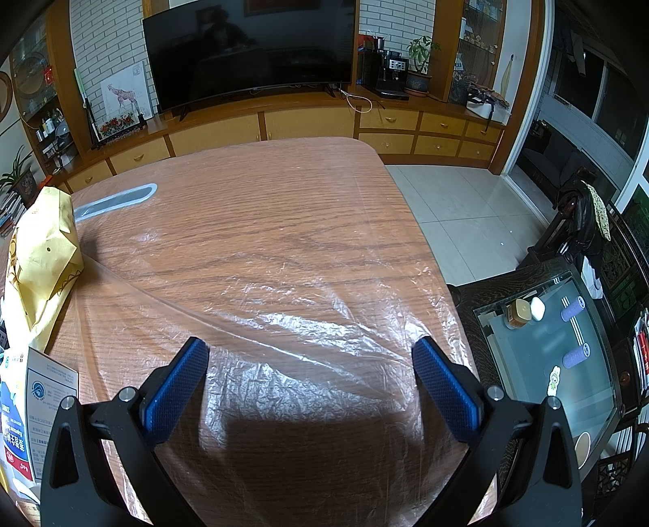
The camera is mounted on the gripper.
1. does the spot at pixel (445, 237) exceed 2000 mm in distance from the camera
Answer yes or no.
No
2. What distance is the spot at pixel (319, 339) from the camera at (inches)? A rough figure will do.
Approximately 4 in
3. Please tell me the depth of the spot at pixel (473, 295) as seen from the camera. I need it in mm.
Approximately 398 mm
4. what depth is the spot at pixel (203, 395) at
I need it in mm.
Approximately 92 mm
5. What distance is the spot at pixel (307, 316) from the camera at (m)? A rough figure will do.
Approximately 0.11 m
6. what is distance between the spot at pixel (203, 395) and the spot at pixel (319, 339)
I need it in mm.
Approximately 58 mm
